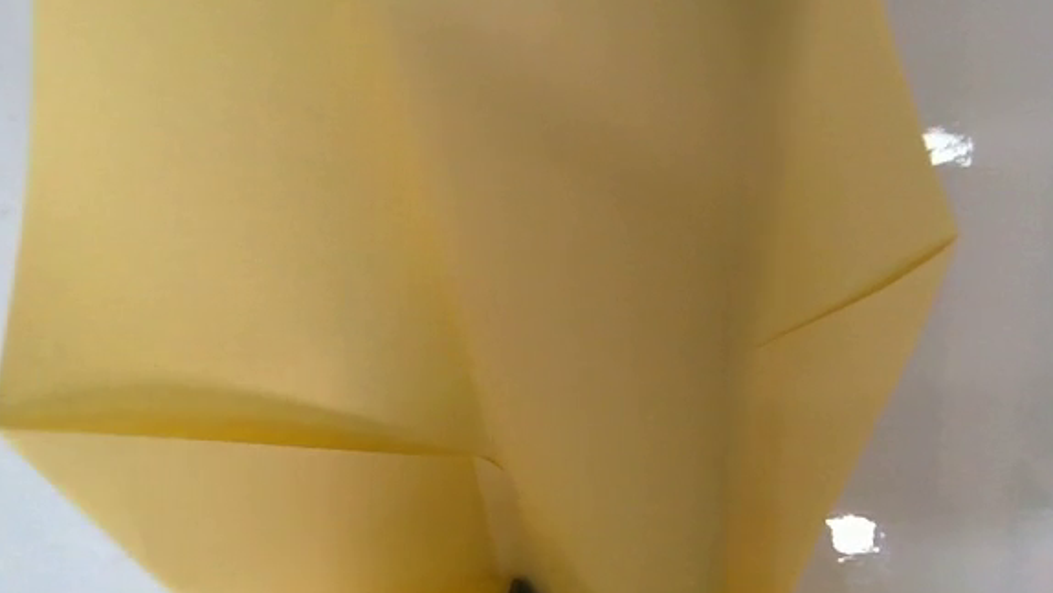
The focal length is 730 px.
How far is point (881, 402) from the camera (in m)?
0.081
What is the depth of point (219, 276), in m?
0.081
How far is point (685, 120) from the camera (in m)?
0.071
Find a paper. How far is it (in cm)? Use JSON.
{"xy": [323, 265], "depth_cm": 7.9}
